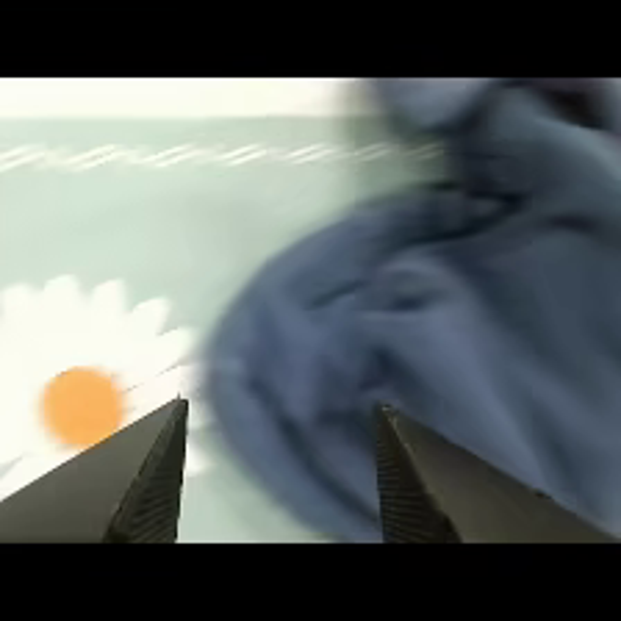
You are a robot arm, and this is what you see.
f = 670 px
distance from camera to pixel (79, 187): 299 millimeters
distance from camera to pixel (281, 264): 333 millimeters
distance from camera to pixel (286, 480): 327 millimeters
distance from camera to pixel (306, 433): 329 millimeters
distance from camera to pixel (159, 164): 312 millimeters
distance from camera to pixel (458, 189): 369 millimeters
